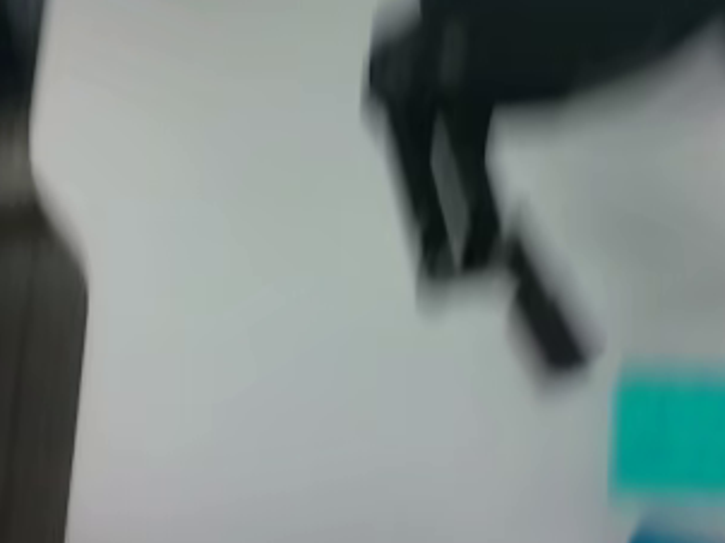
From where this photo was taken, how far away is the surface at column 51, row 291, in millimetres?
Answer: Depth: 1362 millimetres.
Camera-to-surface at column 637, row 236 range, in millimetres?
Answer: Approximately 384 millimetres.
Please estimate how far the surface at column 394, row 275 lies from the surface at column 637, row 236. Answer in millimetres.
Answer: Around 66 millimetres, point to point.
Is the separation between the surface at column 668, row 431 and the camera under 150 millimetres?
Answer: No.
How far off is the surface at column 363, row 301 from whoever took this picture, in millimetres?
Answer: About 390 millimetres from the camera.
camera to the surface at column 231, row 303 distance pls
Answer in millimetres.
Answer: 398 millimetres from the camera.
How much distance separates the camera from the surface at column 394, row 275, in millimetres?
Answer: The surface at column 394, row 275 sits about 392 millimetres away.
